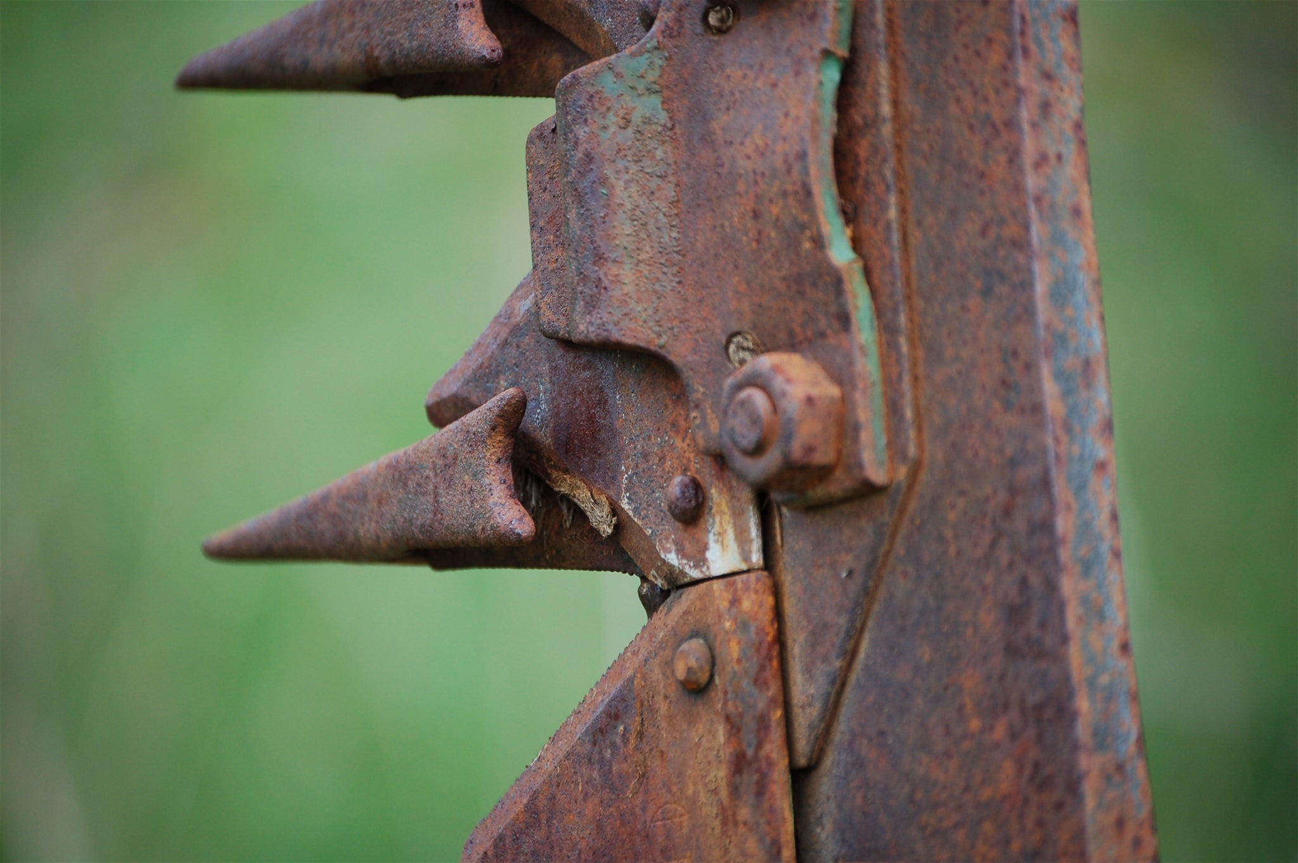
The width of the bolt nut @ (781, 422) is 0.020 metres.
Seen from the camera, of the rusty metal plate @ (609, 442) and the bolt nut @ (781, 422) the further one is the rusty metal plate.
